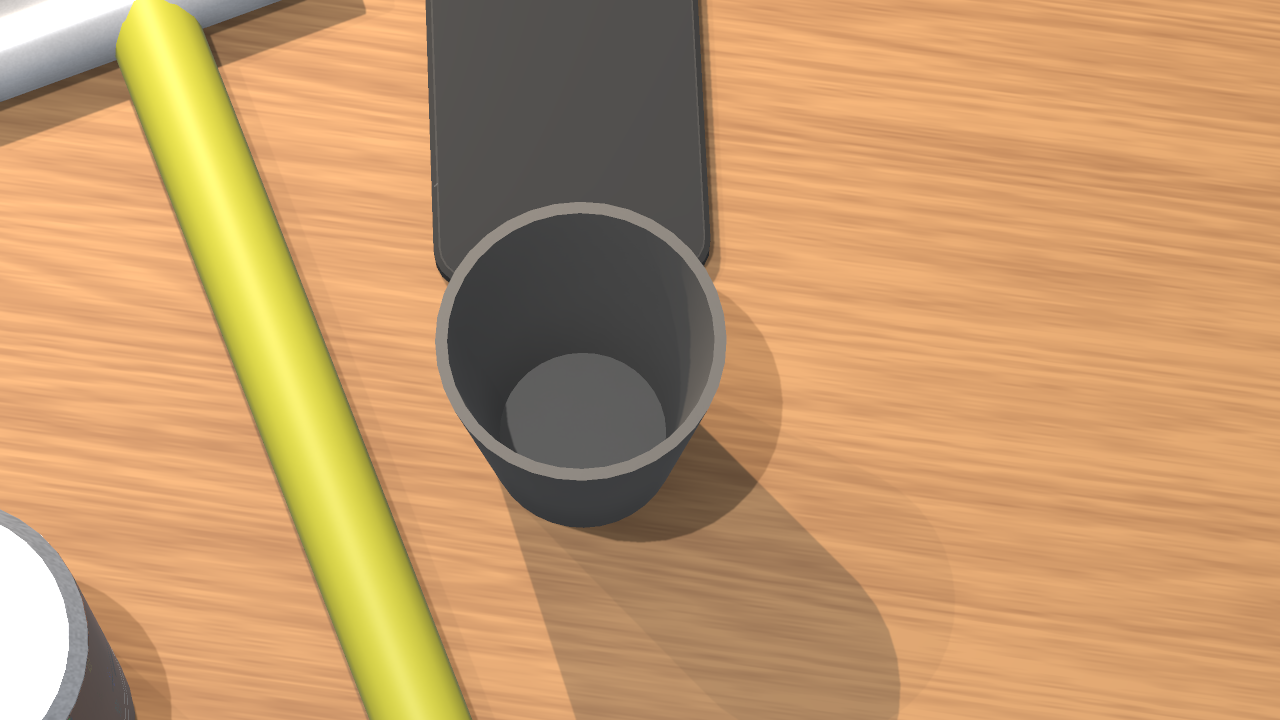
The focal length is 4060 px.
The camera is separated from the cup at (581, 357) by 1.098 m.
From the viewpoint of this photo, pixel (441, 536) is 1.087 m away.
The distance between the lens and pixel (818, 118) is 1.123 m.
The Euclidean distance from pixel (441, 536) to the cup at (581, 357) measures 0.062 m.
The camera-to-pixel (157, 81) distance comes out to 1.098 m.
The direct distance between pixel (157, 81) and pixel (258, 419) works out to 0.098 m.
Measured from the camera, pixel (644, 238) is 1.024 m away.
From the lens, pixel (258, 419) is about 1.078 m away.
